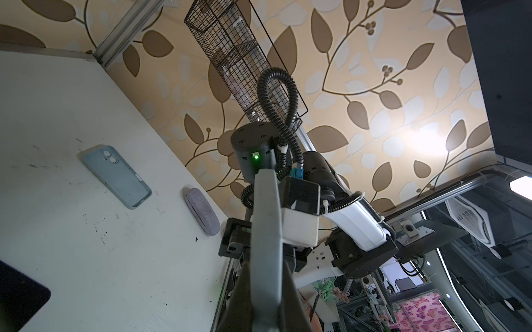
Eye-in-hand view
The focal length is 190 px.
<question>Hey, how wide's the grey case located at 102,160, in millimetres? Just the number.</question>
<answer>73</answer>
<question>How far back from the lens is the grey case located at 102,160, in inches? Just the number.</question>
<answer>16.8</answer>
